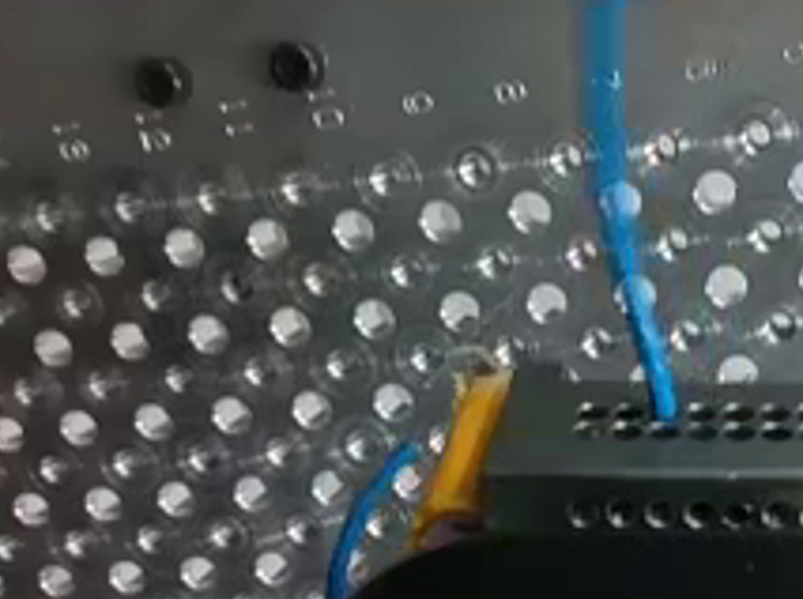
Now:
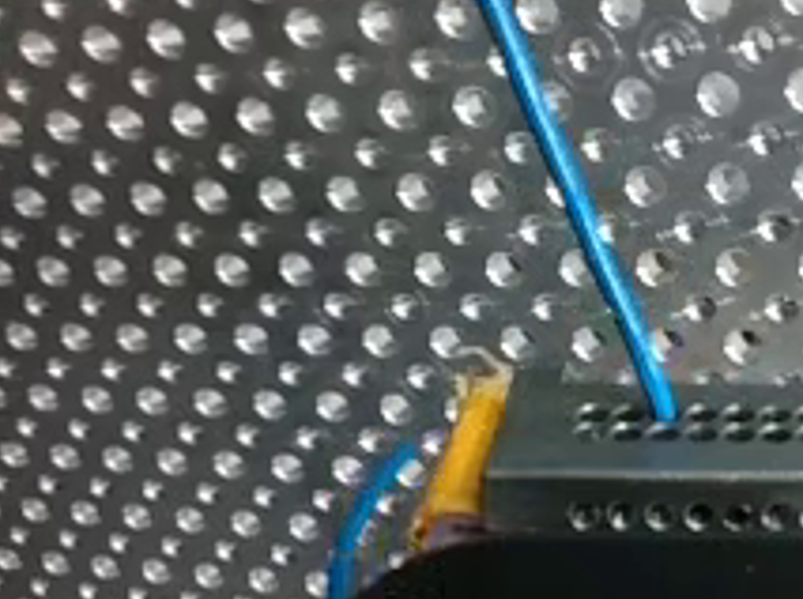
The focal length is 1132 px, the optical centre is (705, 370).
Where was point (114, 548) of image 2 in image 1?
out of view
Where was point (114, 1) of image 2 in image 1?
out of view
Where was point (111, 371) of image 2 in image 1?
out of view
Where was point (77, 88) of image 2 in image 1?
out of view
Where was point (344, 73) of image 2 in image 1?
out of view
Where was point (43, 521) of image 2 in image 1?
out of view
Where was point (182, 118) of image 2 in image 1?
out of view
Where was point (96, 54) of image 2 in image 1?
out of view
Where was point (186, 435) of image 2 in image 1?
out of view
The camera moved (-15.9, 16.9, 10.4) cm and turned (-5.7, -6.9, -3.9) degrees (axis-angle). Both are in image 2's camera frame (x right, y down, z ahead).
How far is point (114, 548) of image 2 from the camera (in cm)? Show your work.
In image 1: out of view, so can't triangulate
Depth by eye ≈ 36.0 cm
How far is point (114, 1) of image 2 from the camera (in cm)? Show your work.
In image 1: out of view, so can't triangulate
Depth by eye ≈ 28.5 cm
